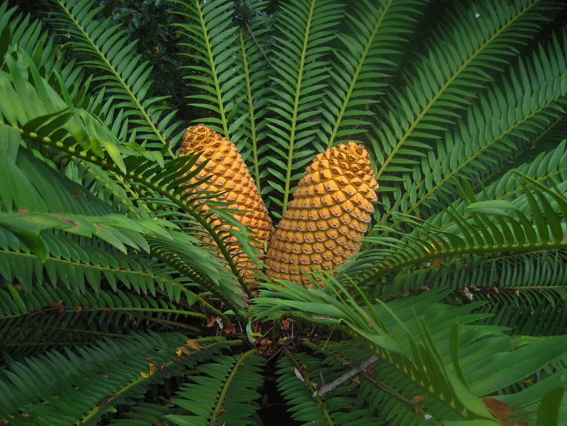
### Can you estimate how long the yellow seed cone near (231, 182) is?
Roughly 37 cm.

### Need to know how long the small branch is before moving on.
Roughly 15 cm.

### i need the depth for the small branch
Roughly 121 cm.

